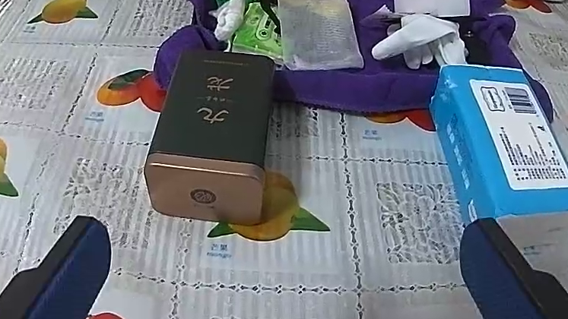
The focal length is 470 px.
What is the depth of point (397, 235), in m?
0.34
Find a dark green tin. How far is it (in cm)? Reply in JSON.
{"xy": [214, 137], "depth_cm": 31.1}
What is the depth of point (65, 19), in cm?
49.1
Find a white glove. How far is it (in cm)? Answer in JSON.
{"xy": [415, 39], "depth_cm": 42.5}
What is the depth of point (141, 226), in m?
0.32
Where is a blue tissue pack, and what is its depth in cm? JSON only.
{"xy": [510, 149], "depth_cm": 32.8}
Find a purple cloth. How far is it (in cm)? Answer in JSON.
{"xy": [339, 92], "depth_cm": 39.9}
